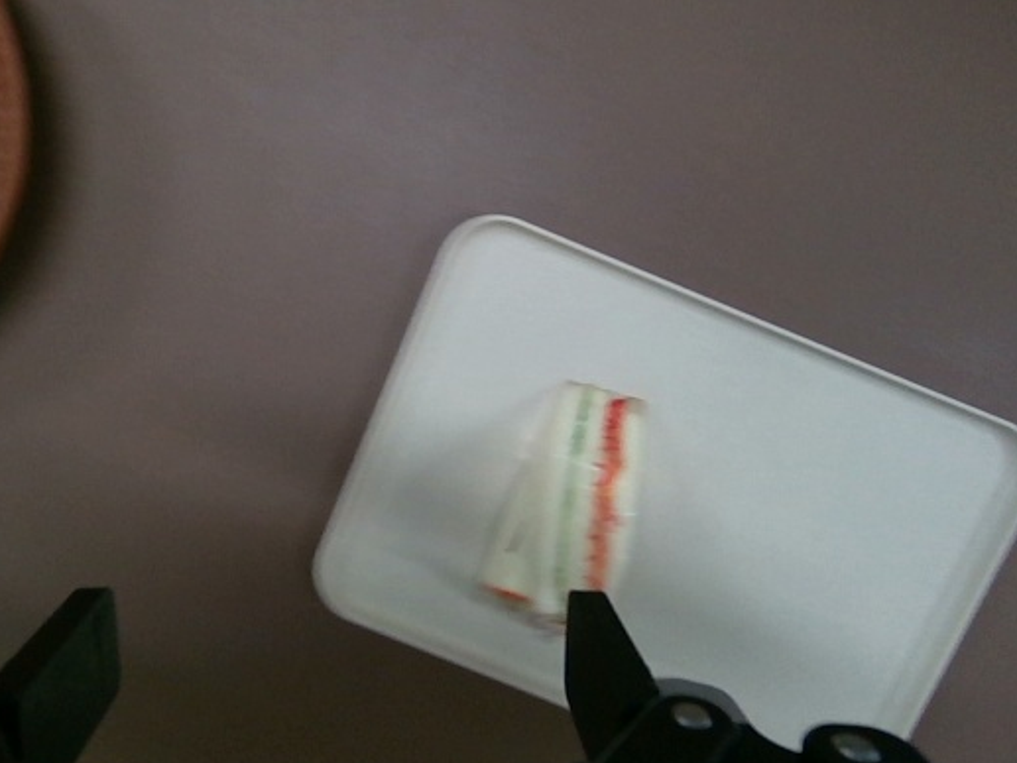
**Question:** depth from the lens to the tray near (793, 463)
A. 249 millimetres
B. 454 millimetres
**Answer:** B

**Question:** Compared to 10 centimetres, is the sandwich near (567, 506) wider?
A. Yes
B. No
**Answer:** B

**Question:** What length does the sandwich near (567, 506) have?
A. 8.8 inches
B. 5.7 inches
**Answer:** B

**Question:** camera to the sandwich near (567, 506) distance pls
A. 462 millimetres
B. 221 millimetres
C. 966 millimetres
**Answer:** A

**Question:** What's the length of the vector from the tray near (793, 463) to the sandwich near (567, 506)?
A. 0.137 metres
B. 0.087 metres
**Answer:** A

